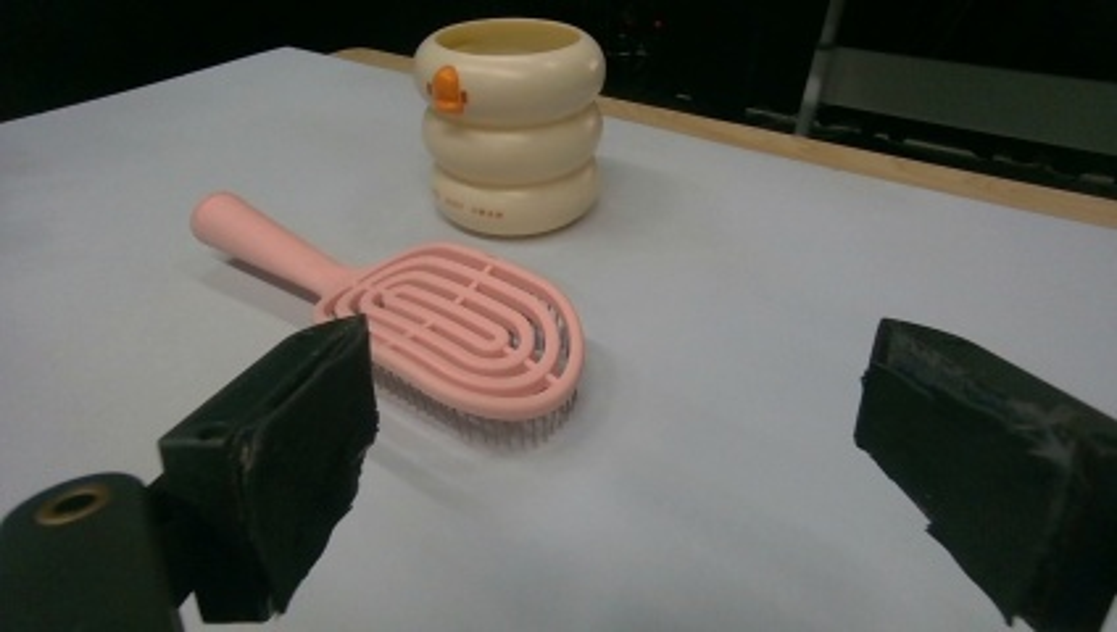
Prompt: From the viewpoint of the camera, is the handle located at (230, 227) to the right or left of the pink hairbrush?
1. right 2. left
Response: 2. left

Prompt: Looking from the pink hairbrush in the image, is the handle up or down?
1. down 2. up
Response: 2. up

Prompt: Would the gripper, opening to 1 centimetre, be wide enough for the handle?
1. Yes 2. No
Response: 2. No

